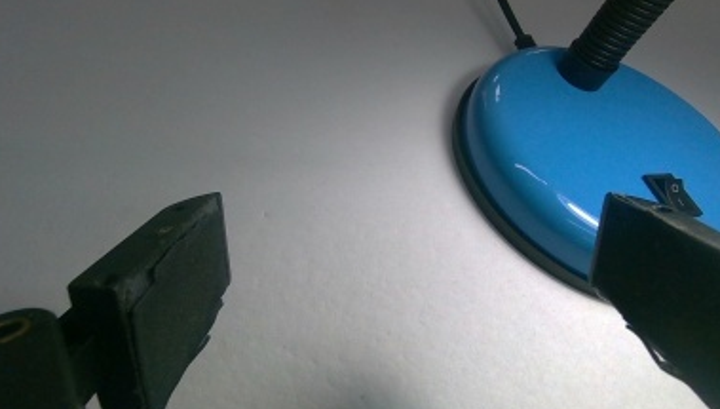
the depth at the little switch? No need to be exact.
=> The camera is 6in from the little switch.
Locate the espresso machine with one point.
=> I can't spot any espresso machine.
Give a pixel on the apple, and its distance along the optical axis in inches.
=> No apple in view, so I can't say.
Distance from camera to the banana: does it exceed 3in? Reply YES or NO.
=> I can't answer that: there isn't a banana in the photo.
